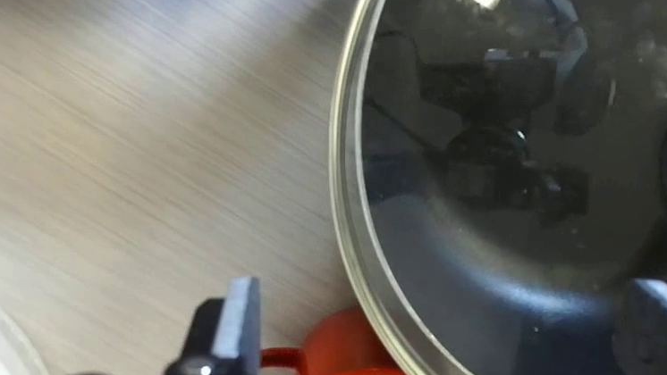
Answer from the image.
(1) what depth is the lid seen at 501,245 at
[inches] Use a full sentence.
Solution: Seen from the camera, the lid seen at 501,245 lies at a depth of 13.2 inches.
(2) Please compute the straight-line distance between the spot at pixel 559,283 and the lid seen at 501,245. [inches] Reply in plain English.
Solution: Straight-line distance, the spot at pixel 559,283 to the lid seen at 501,245: 1.4 inches.
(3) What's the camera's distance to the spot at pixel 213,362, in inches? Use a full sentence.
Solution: The spot at pixel 213,362 sits 4.5 inches from the camera.
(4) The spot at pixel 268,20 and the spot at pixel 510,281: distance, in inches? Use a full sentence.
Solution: A string stretched from the spot at pixel 268,20 to the spot at pixel 510,281 would measure 6.9 inches.
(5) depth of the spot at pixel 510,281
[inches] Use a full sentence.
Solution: The distance from the camera to the spot at pixel 510,281 comes out to 13.1 inches.
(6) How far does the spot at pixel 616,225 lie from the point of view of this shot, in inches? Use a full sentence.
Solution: The spot at pixel 616,225 lies at roughly 13.0 inches from the camera.
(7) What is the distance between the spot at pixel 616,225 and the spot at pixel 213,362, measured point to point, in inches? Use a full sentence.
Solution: Measured point to point, the spot at pixel 616,225 and the spot at pixel 213,362 are 10.6 inches apart.
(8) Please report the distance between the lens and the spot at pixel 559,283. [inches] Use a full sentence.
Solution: The range from the camera to the spot at pixel 559,283 is 13.1 inches.
